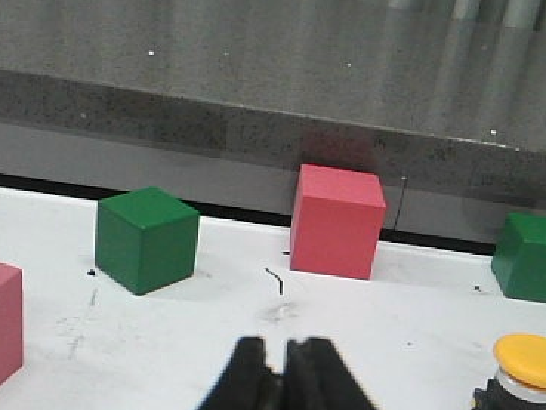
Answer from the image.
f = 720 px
Operator: How far apart are pixel x=188, y=194 and pixel x=108, y=338 in real space, point to point?
Robot: Looks like 18.8 cm.
Operator: what is distance of pixel x=278, y=401 to the camera
Robot: Close to 11.1 cm.
Operator: What is the depth value of pixel x=188, y=194?
Robot: Pixel x=188, y=194 sits about 58.6 cm away.
